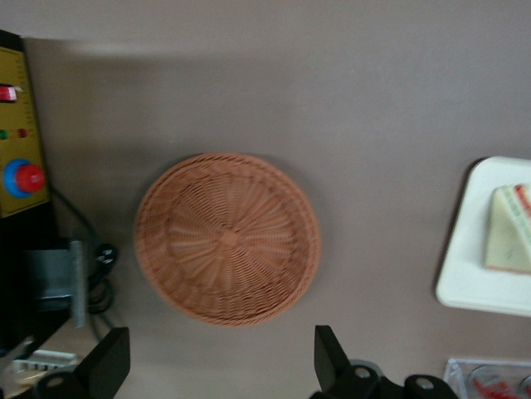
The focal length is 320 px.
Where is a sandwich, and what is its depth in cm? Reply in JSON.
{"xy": [510, 242], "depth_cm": 51.7}
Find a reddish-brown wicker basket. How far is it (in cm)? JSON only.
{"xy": [229, 238], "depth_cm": 53.8}
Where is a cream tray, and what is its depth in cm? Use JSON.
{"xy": [473, 267], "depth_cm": 55.5}
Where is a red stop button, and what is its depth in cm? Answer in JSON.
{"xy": [20, 174], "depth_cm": 46.2}
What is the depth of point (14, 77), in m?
0.46
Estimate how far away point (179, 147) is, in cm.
52.2
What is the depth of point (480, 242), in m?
0.54
